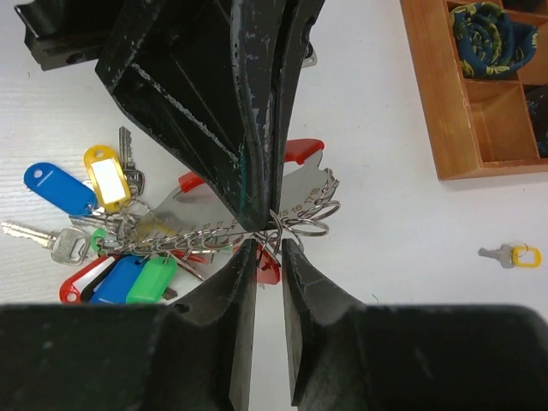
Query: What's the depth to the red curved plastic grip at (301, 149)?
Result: In this image, the depth of the red curved plastic grip at (301, 149) is roughly 18.9 cm.
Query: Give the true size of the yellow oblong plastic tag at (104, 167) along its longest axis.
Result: The physical length of the yellow oblong plastic tag at (104, 167) comes to roughly 4.9 cm.
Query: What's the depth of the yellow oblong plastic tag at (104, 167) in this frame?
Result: The depth of the yellow oblong plastic tag at (104, 167) is 23.5 cm.
